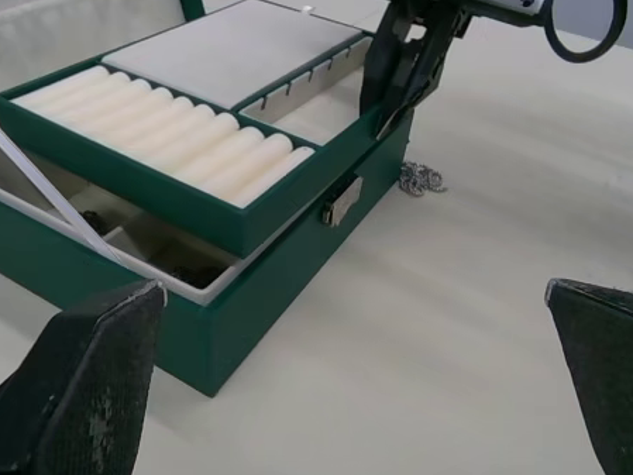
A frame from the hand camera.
- Between pixel <604, 448> and pixel <360, 337>, what's closest to the camera?
- Depth-wise, of pixel <604, 448> and pixel <360, 337>, the nearer is pixel <604, 448>.
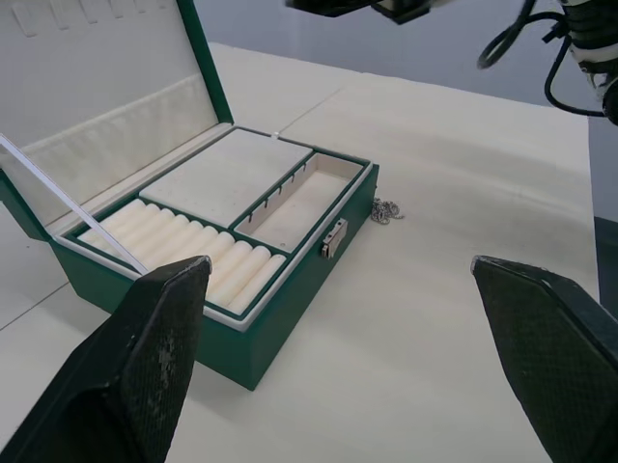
- Between pixel <389, 398> and pixel <318, 116>, what's closest to the camera?
- Depth-wise, of pixel <389, 398> and pixel <318, 116>, the nearer is pixel <389, 398>.
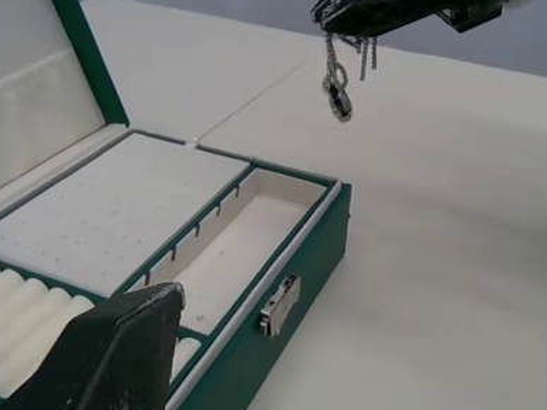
- Between pixel <54, 256> and pixel <56, 84>, what's closest to the camera?
- Depth-wise, of pixel <54, 256> and pixel <56, 84>, the nearer is pixel <54, 256>.
